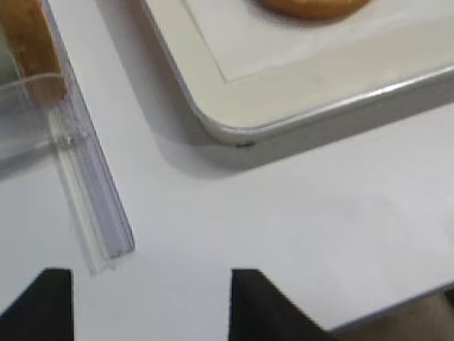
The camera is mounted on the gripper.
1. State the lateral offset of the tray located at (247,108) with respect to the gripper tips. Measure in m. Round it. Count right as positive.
0.06
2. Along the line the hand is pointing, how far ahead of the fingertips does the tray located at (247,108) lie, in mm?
225
